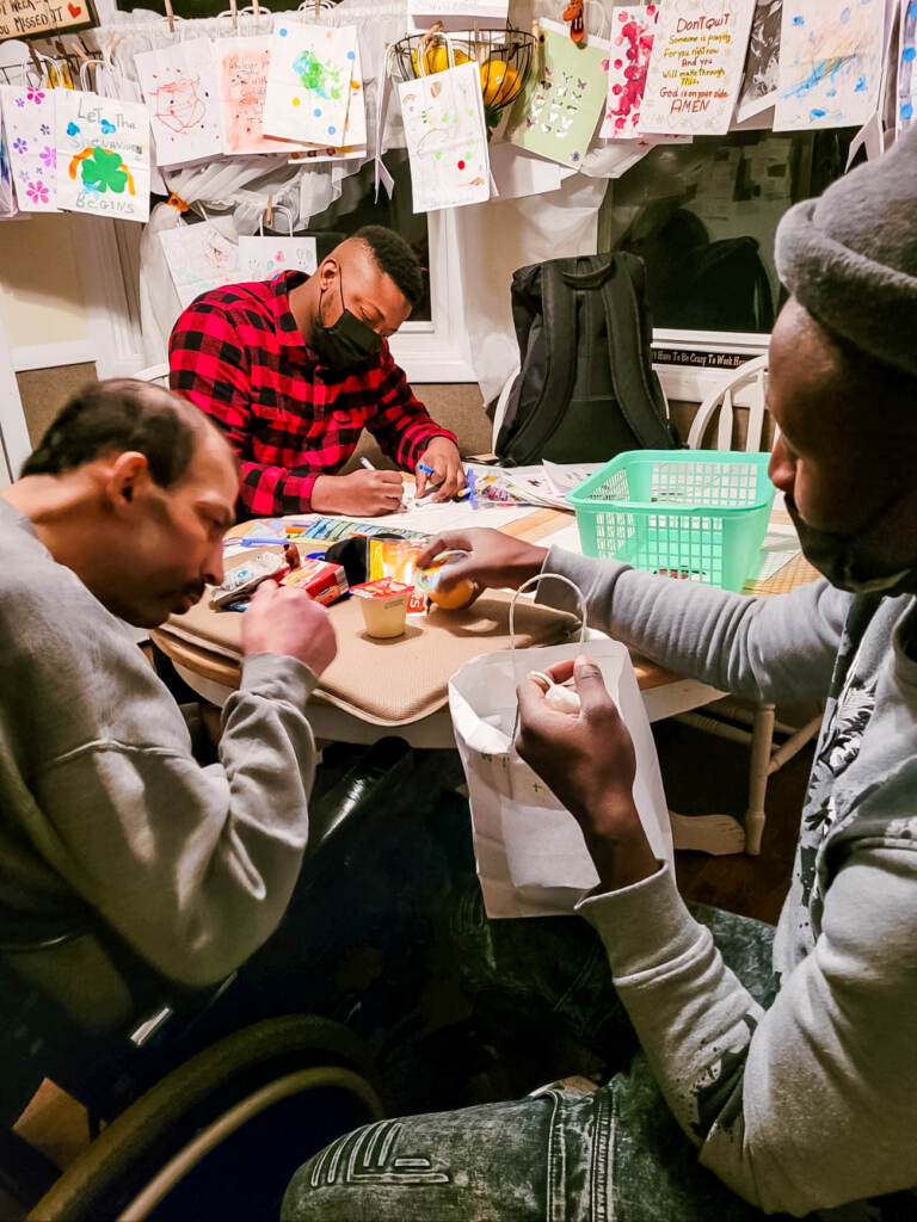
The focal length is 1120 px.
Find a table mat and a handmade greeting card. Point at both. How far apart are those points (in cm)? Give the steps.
Table mat: at (371, 660), depth ≈ 135.0 cm
Handmade greeting card: at (447, 139), depth ≈ 236.1 cm
Offset in the image plane ≈ 105.9 cm
Depth offset = 236.1 - 135.0 = 101.1 cm
Straight-line distance = √(offset in the image plane² + depth offset²) = √(105.9² + 101.1²) = 146.4 cm
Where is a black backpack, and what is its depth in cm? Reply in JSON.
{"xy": [582, 364], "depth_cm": 224.9}
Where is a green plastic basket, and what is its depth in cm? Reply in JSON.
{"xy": [678, 513], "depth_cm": 143.9}
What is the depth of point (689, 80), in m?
2.17
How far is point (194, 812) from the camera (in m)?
1.04
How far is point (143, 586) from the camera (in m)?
1.16
